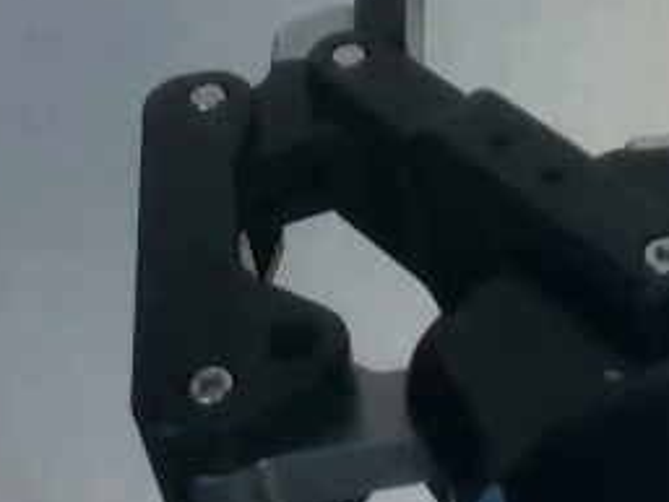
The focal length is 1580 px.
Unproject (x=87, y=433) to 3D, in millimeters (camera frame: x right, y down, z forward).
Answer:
(-83, 61, 561)

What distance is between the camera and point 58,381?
0.542 meters

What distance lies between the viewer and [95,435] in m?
0.562

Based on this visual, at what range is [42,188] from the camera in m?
0.481

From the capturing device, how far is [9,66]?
1.472 ft

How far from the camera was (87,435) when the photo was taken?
562 millimetres

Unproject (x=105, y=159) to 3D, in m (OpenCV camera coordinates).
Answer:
(-0.066, -0.027, 0.471)

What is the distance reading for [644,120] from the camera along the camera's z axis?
0.440 metres

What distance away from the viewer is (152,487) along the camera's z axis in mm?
580

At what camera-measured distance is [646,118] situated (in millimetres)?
440

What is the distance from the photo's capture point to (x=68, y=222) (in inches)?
19.28
